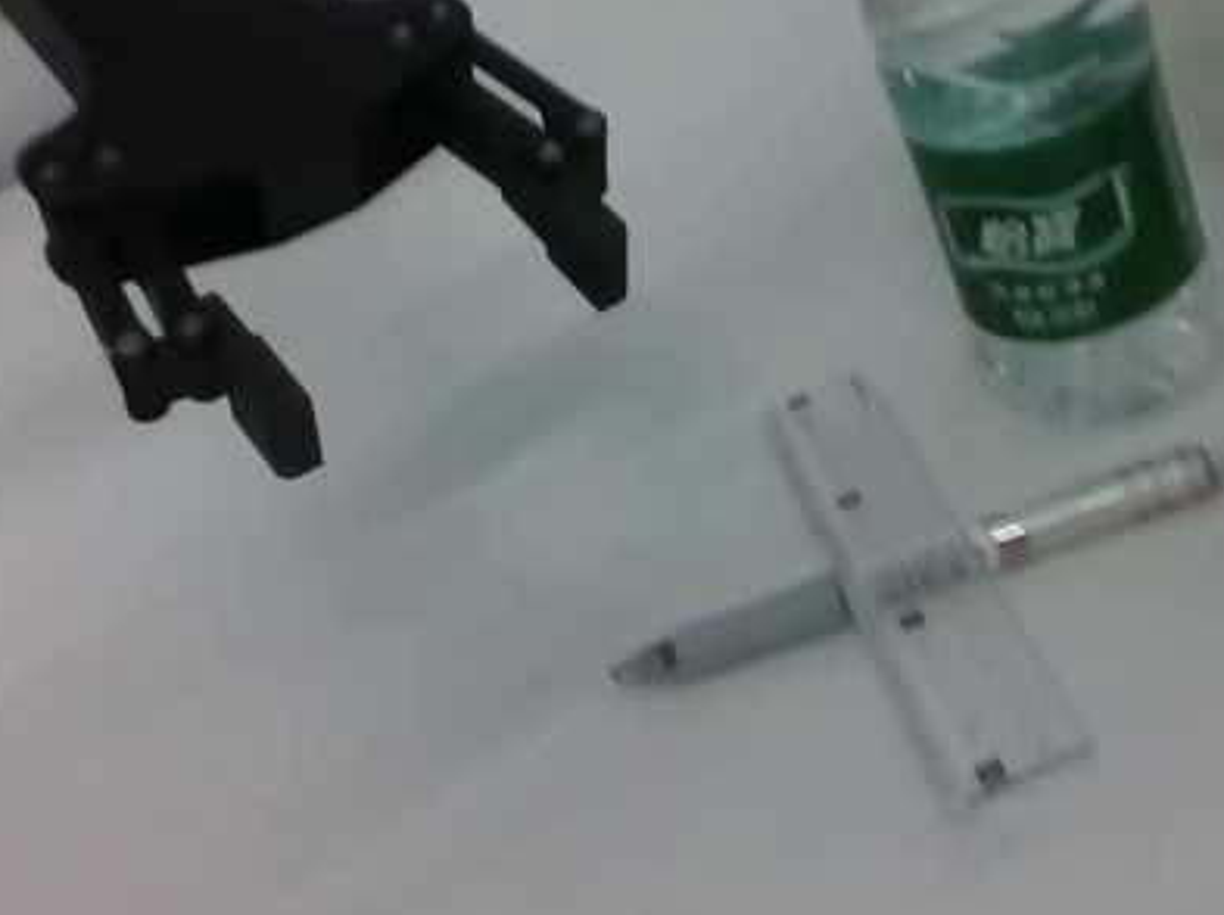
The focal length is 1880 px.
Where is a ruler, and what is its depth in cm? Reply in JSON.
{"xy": [985, 714], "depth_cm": 38.1}
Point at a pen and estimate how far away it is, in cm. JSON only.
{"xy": [808, 611], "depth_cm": 41.4}
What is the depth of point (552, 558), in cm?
47.3
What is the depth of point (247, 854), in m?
0.420
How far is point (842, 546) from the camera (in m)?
0.428
